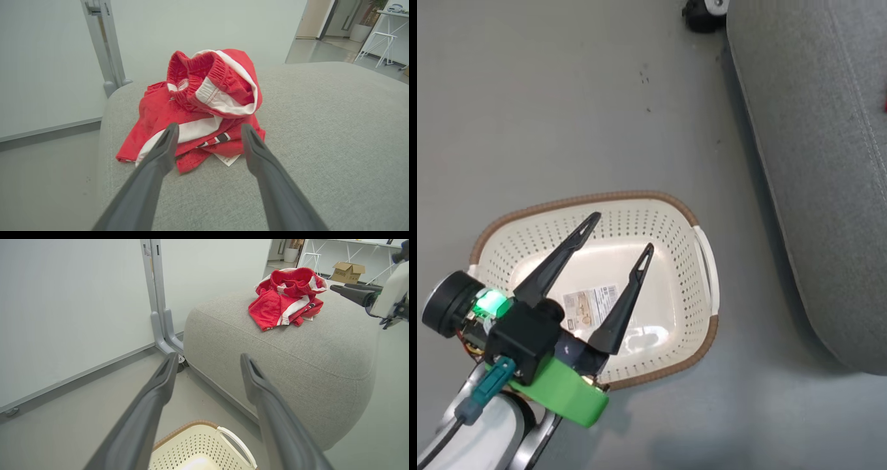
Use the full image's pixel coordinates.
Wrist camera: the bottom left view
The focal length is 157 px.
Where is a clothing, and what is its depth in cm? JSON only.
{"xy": [284, 299], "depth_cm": 40.0}
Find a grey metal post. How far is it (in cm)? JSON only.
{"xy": [159, 296], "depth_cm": 72.0}
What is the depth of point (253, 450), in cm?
49.0
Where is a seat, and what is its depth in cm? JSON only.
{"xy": [304, 347], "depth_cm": 35.4}
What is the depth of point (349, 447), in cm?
50.0
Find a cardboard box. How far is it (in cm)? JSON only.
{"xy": [348, 271], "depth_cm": 256.5}
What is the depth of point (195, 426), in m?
0.398
